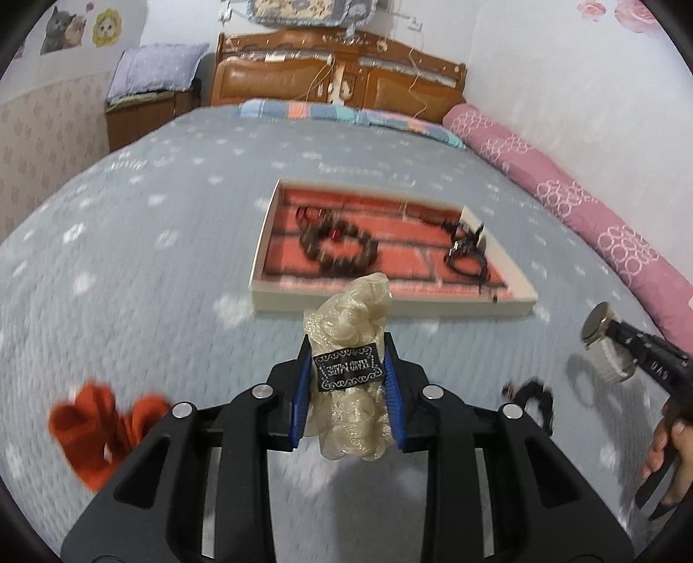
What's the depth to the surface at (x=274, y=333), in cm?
That's 22.3cm.
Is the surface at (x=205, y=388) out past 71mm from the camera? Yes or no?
Yes.
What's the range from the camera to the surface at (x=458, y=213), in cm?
Looks like 45.2cm.
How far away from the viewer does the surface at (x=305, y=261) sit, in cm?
Around 29.8cm.
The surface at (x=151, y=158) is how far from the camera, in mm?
Roughly 512mm.
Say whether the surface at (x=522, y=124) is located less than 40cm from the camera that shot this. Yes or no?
No.
